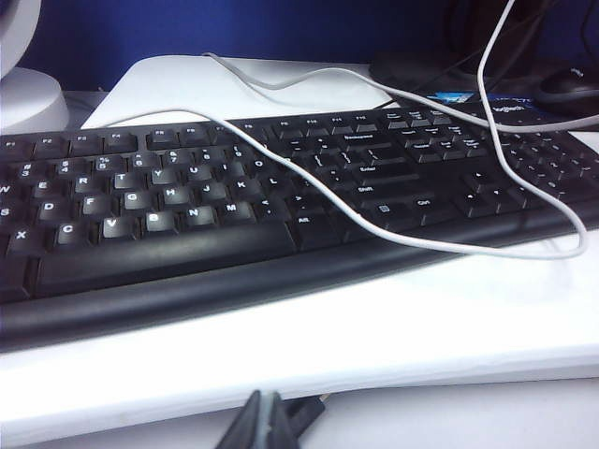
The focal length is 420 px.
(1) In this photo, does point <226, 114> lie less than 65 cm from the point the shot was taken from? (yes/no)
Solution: Yes
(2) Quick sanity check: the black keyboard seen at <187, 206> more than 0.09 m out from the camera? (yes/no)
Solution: Yes
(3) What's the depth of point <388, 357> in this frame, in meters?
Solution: 0.179 m
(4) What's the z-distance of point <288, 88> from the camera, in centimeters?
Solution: 44.4 cm
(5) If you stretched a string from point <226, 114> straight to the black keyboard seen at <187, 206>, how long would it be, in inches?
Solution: 7.1 in
